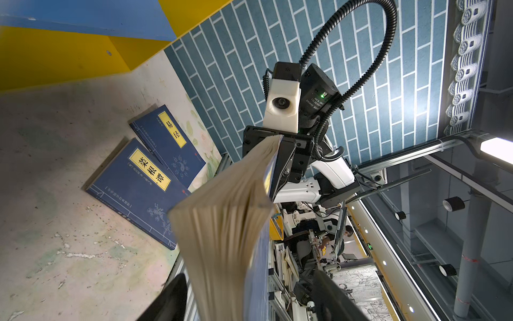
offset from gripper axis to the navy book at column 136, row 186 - 20.7 centimetres left and 7.9 centimetres down
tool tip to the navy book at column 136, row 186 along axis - 23.3 centimetres
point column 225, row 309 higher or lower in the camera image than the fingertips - lower
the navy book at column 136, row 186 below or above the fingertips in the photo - above
